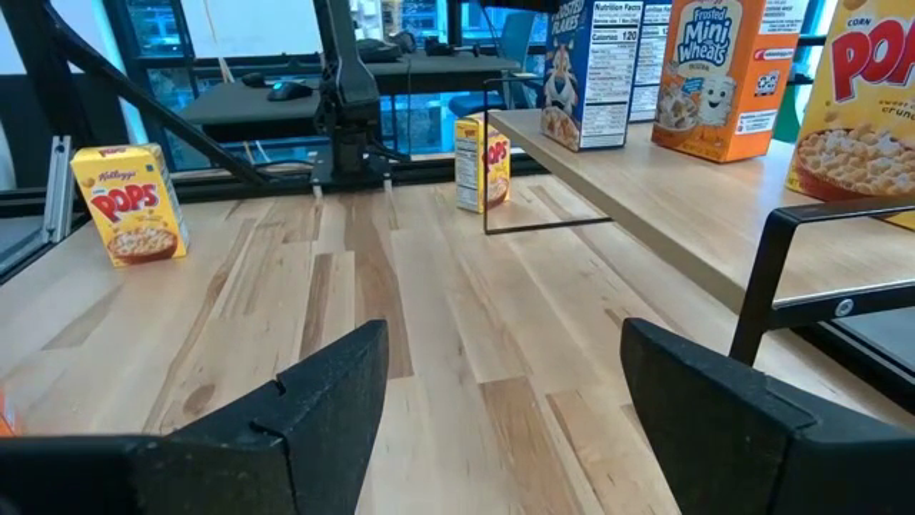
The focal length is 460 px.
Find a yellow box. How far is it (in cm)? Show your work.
Location: (472, 152)
Endpoints: (482, 119), (482, 211)
Size in the image = 211 − 119 = 92 px
Physical size ≈ 12.1 cm
Distance = focal length × physical size / size in the image = 460 × 12.1 / 92 = 60.5 cm
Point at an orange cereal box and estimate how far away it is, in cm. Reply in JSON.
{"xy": [732, 36], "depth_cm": 28.9}
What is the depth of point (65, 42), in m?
0.57
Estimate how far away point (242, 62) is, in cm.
303.5
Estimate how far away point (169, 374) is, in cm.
35.4
